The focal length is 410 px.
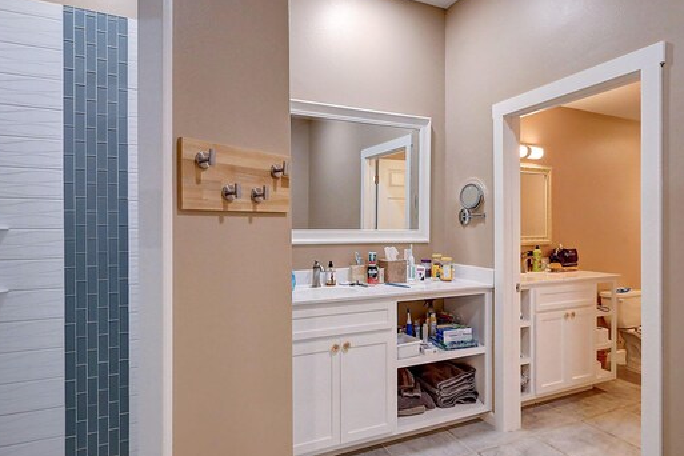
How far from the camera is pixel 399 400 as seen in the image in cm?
246

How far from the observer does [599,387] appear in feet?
10.4

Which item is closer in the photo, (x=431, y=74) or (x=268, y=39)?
(x=268, y=39)

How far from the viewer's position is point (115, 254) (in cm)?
197

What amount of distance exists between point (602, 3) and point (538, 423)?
7.98 ft

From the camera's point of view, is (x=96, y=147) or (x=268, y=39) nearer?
(x=268, y=39)

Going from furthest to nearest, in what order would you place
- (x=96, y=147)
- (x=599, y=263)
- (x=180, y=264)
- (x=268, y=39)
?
(x=599, y=263) → (x=96, y=147) → (x=268, y=39) → (x=180, y=264)

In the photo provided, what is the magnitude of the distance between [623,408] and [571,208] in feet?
5.61

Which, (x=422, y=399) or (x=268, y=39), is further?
(x=422, y=399)

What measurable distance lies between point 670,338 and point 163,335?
192cm

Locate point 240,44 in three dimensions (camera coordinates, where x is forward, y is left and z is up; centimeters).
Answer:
(127, 31, 57)

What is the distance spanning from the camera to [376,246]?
9.14 feet

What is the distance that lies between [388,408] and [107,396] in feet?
4.66

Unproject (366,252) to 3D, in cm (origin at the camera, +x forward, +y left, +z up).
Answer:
(275, -16, -17)

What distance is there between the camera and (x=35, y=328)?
1847 mm

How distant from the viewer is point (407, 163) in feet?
9.53

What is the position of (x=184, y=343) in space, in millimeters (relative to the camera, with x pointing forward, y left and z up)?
(1136, 434, -318)

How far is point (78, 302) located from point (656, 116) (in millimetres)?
2663

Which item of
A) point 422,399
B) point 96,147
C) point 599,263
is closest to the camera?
point 96,147

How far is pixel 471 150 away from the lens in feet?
9.09

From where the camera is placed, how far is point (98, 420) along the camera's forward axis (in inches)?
77.2

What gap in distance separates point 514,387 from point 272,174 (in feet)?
6.97

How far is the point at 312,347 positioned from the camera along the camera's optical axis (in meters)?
2.06
